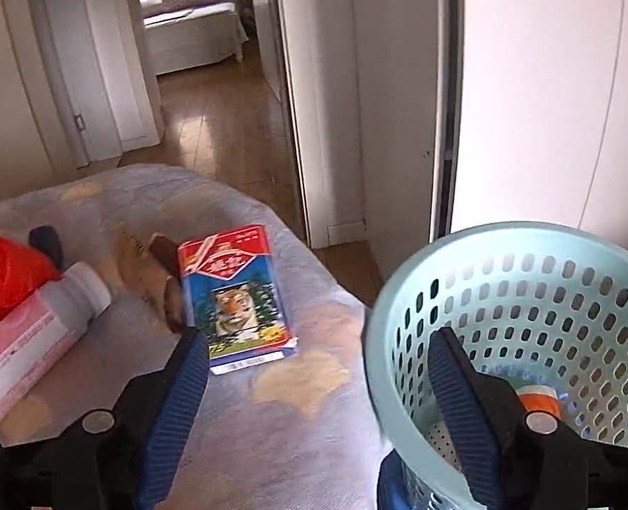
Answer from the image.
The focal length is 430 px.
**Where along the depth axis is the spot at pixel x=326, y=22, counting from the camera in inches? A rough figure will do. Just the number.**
40

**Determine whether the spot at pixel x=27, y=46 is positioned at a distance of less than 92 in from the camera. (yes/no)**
yes

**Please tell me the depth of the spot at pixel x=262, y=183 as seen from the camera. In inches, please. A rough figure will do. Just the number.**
75

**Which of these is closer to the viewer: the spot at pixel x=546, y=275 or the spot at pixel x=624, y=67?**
spot at pixel x=546, y=275

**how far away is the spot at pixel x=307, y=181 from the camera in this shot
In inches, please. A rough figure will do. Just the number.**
52

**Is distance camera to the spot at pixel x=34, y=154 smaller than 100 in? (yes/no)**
yes

